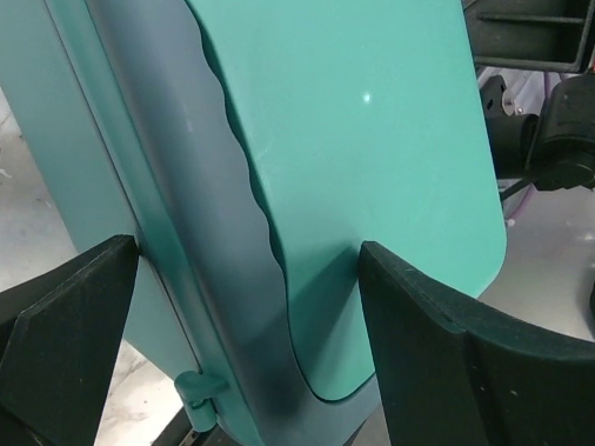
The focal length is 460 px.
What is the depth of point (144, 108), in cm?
11.0
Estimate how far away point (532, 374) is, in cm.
5.3
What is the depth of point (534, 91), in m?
0.575
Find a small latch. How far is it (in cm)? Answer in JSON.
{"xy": [196, 388], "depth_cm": 13.5}
